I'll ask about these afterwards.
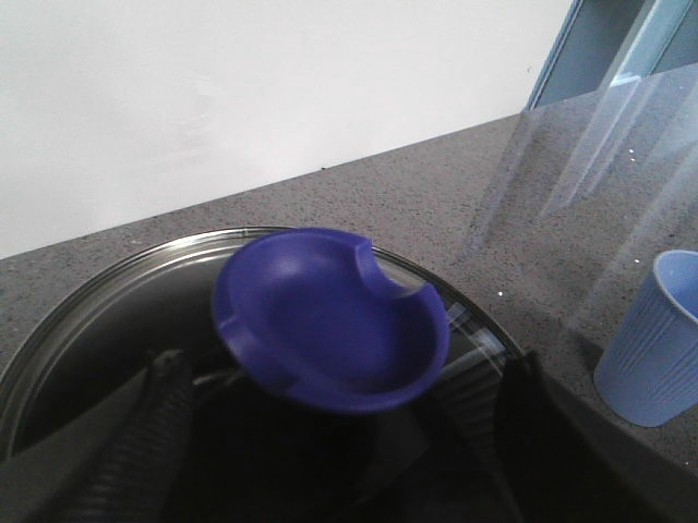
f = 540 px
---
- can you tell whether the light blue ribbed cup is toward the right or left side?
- Right.
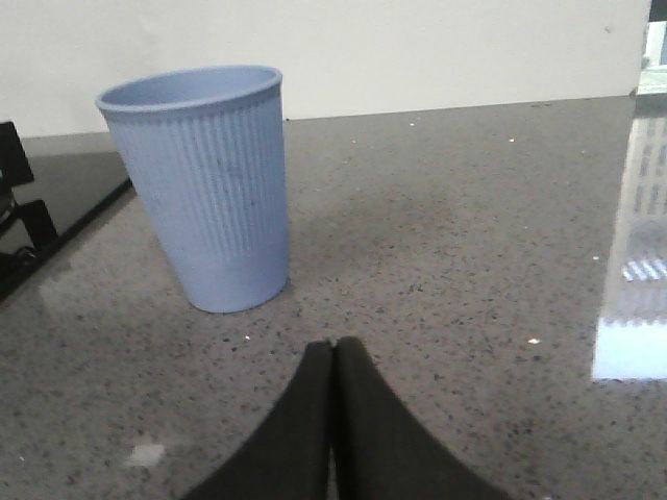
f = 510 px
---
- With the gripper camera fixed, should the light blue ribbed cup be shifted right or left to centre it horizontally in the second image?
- Right.
